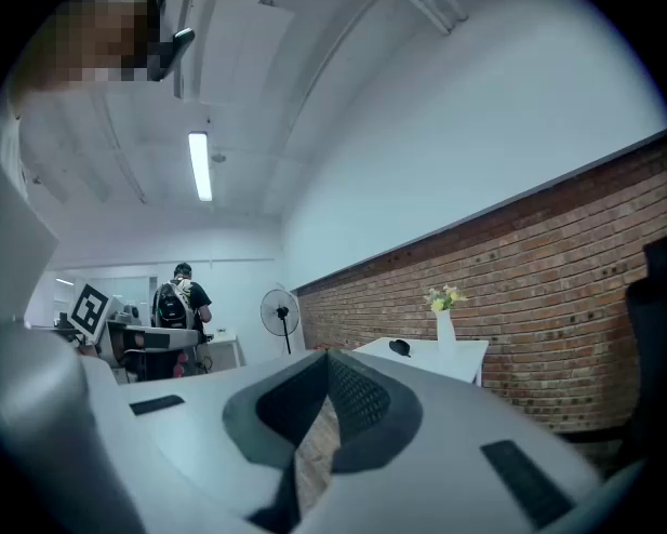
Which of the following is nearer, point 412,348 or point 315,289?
point 412,348

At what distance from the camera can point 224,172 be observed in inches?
78.45

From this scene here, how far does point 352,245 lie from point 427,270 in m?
0.688

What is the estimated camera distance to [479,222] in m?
0.739

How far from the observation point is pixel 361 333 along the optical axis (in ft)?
5.343

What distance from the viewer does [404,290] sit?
3.942ft

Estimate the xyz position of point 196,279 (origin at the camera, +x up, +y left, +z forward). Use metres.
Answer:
(-0.220, 2.446, 2.389)

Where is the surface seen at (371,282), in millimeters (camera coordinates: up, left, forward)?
(-148, -356, 1510)

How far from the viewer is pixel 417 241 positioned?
109.6cm

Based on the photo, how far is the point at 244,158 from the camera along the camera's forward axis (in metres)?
1.867

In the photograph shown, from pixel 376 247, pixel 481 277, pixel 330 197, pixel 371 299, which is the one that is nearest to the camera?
pixel 481 277

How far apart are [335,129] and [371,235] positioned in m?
1.438

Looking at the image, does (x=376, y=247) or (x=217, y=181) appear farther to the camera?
(x=217, y=181)

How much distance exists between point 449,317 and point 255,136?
8.505 ft

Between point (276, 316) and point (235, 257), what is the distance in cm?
136.4

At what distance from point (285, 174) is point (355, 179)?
4.858ft

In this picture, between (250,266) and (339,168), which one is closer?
(339,168)

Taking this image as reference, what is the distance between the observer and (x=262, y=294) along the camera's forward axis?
115.78 inches

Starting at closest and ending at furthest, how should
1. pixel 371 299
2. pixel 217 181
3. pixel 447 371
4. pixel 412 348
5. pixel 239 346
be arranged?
pixel 447 371 → pixel 412 348 → pixel 371 299 → pixel 217 181 → pixel 239 346

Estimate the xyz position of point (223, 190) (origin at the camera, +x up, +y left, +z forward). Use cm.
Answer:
(132.6, 189.9, 234.8)

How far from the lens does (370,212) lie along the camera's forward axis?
50.77 inches

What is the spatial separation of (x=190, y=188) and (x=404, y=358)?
356.9 centimetres

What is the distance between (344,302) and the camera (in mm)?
1870
